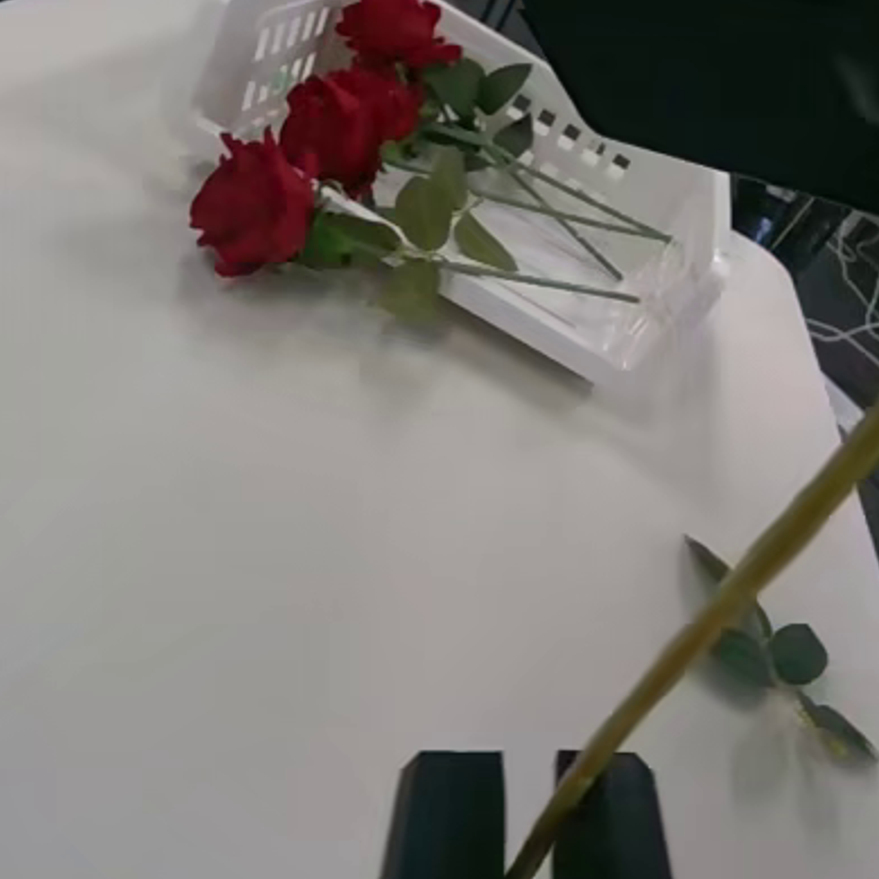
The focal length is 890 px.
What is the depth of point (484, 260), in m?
0.65
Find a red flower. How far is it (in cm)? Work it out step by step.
Location: (251, 206)
Opposite edges: (251, 143), (251, 272)
Span in pixels = 272 - 143 = 129 px
Physical span ≈ 7.2 cm
Depth = focal length * physical span / span in pixels = 890 * 7.2 / 129 = 49.7 cm
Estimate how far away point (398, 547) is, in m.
0.42
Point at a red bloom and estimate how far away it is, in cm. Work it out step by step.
Location: (324, 125)
Opposite edges: (285, 122), (383, 137)
Span in pixels = sqrt((383 - 285)^2 + (137 - 122)^2) = 99 px
Physical span ≈ 6.5 cm
Depth = focal length * physical span / span in pixels = 890 * 6.5 / 99 = 58.4 cm
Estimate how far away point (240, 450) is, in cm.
41.7
